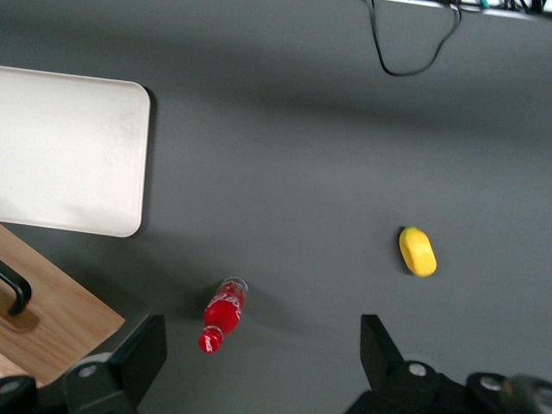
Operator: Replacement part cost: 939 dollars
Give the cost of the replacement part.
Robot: The replacement part costs 939 dollars.
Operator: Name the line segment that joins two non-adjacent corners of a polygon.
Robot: It is called a diagonal.
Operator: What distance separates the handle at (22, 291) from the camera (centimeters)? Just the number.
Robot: 32.7
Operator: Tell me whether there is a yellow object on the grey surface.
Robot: Yes, there is.
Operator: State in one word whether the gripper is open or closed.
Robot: Open
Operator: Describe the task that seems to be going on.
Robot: The robot seems to be getting ready to pick up an item from the grey surface, possibly the red bottle.
